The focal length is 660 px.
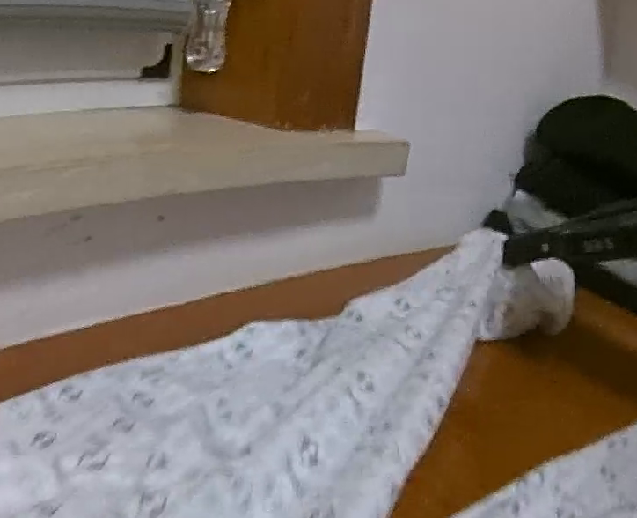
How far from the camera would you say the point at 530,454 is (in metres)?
0.322

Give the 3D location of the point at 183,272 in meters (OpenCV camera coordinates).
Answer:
(-0.086, 0.008, 0.418)

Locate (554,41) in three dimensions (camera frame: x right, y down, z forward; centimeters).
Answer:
(28.1, -26.2, 71.8)

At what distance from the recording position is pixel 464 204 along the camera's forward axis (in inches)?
26.29

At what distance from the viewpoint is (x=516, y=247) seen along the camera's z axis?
1.371 ft

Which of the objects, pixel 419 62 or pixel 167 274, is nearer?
pixel 167 274

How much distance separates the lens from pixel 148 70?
18.11 inches

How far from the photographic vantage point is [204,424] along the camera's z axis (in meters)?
0.284

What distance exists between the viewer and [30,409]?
272 mm

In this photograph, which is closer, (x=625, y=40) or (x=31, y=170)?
(x=31, y=170)

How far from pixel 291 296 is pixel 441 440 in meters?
0.176

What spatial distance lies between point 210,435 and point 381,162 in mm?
264

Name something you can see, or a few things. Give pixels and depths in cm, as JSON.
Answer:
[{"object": "patterned white garment", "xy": [123, 431], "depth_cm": 26.8}, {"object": "desk", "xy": [545, 387], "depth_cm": 39.9}]

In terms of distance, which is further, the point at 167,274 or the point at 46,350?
the point at 167,274

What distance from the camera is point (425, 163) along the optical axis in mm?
588

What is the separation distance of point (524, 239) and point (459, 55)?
0.778ft

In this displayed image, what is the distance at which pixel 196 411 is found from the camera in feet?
0.968

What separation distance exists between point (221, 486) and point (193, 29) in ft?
1.036
